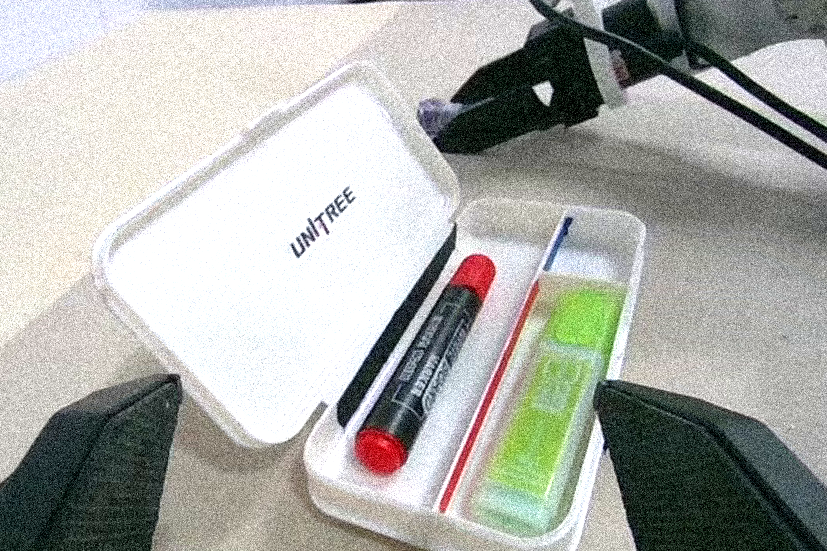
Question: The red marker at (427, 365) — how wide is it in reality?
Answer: ~1.7 cm.

